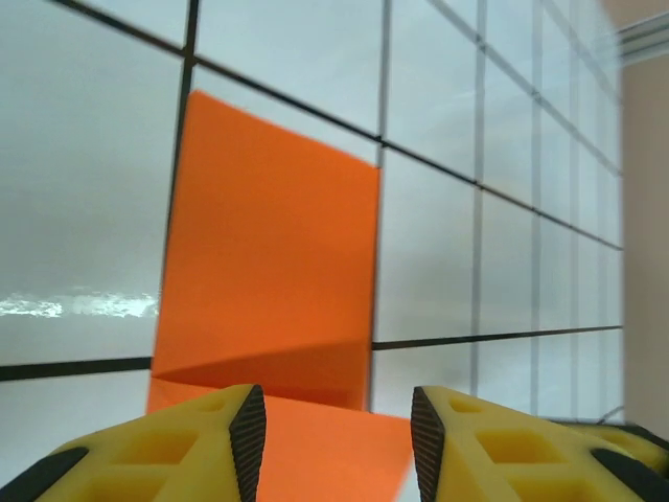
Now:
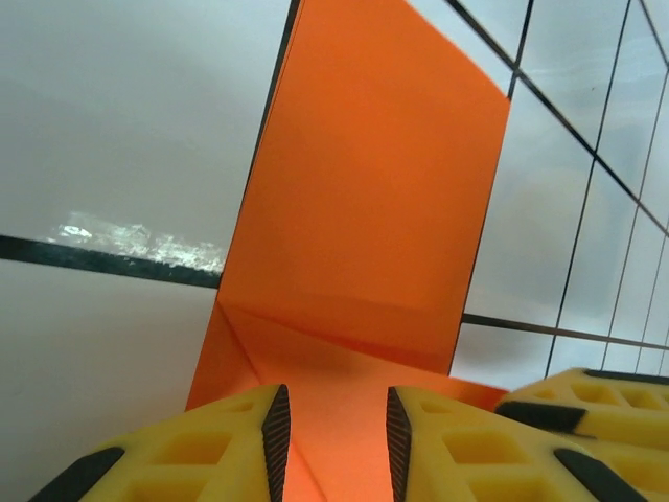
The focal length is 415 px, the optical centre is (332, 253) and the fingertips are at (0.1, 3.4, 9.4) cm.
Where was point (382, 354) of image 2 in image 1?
[301, 393]
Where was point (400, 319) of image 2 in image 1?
[312, 361]
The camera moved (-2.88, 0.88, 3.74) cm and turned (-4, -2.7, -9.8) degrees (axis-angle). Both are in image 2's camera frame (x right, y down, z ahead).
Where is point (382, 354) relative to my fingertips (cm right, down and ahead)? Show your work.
Same point in image 1: (301, 393)
Lens distortion: small
Corrected for the turn = (301, 393) rotated by (4, 2.7, 9.8) degrees = (301, 356)
Shift in x = 301 - 382 = -81 px
Pixels from centre = 301 - 332 = -31 px
Depth = (focal length * move right - pixels from centre * move ahead) / shift = (415 * (-2.88) - (-31) * 3.74) / (-81) = (-1195.2 - (-115.94)) / (-81) = -1079.26 / (-81) = 13.3 cm
Right of the camera = (x - centre x) * depth / focal length = (382 - 332) * 13.3 / 415 = 1.6 cm
Down from the camera = (y - centre y) * depth / focal length = (354 - 253) * 13.3 / 415 = 3.2 cm
Offset = (right, down, depth) - fingertips = (1.6, 3.2, 13.3) - (0.1, 3.4, 9.4) = (1.5, -0.2, 3.9) cm
If I closed now, would that point be between the fingertips? no
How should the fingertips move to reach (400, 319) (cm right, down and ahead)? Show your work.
Same point in image 1: (312, 361)
Lens distortion: small
Corrected for the turn = (312, 361) rotated by (4, 2.7, 9.8) degrees = (316, 327)
Shift in x = 316 - 400 = -84 px
Pixels from centre = 316 - 332 = -16 px
Depth = (focal length * move right - pixels from centre * move ahead) / shift = (415 * (-2.88) - (-16) * 3.74) / (-84) = (-1195.2 - (-59.84)) / (-84) = -1135.36 / (-84) = 13.5 cm
Right of the camera = (x - centre x) * depth / focal length = (400 - 332) * 13.5 / 415 = 2.2 cm
Down from the camera = (y - centre y) * depth / focal length = (319 - 253) * 13.5 / 415 = 2.1 cm
Offset = (right, down, depth) - fingertips = (2.2, 2.1, 13.5) - (0.1, 3.4, 9.4) = (2.1, -1.3, 4.1) cm
If I closed now, would that point be between the fingertips? no
